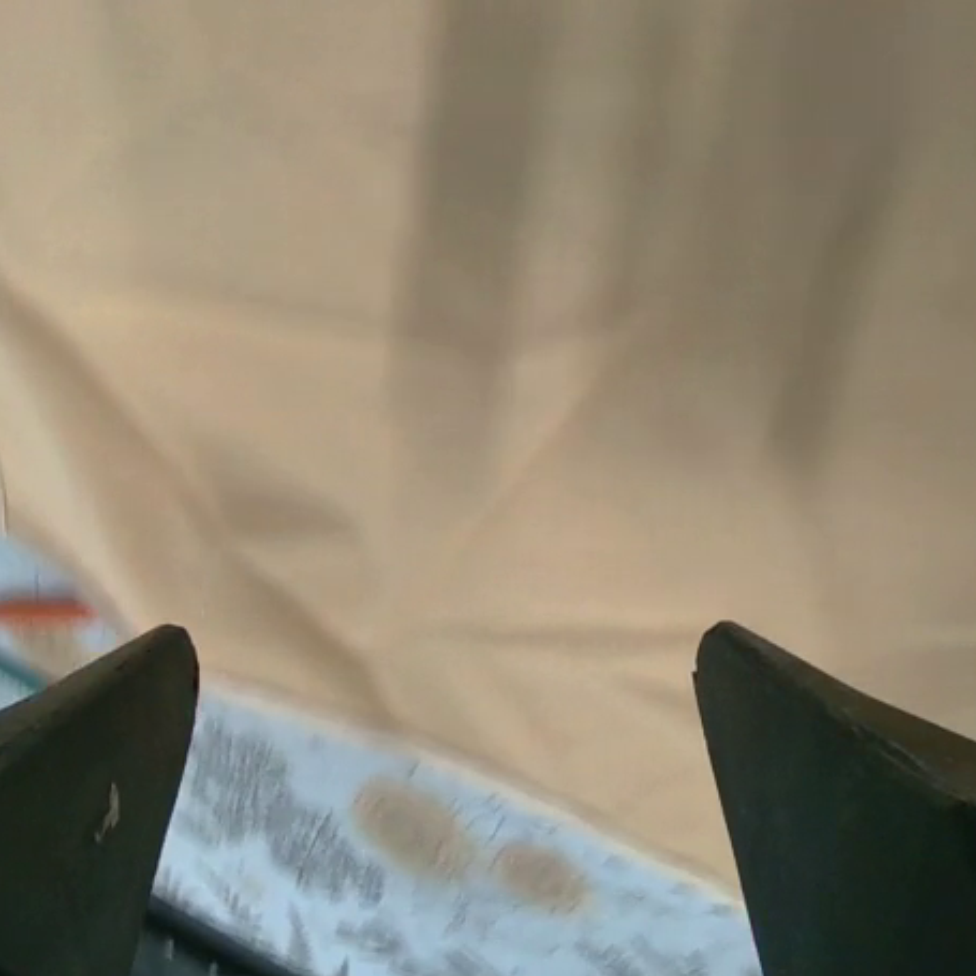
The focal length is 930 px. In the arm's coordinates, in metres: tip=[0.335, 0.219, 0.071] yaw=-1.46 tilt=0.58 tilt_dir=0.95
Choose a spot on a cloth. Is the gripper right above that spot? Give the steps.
Cloth: at (545, 331)
Going straight down, the gripper lands at: (580, 481)
Error right in the image ≈ -0.008 m
Error up in the image ≈ 0.032 m
Image right, in the arm's axes = (cos(yaw), sin(yaw)) = (cos(-1.46), sin(-1.46)) = (0.111, -0.994)
Image up, in the arm's axes = (-sin(yaw), cos(yaw)) = (0.994, 0.111)
Move = error right × image right + error up × image up = -0.008 × (0.111, -0.994) + 0.032 × (0.994, 0.111) = (0.031, 0.012) m
Target = tip + move = (0.335, 0.219) + (0.031, 0.012) = (0.366, 0.231) m
Distance to move = √(0.031² + 0.012²) = 0.033 m
Lined up (within 0.02 m)? 0.033 ≥ 0.02, so no
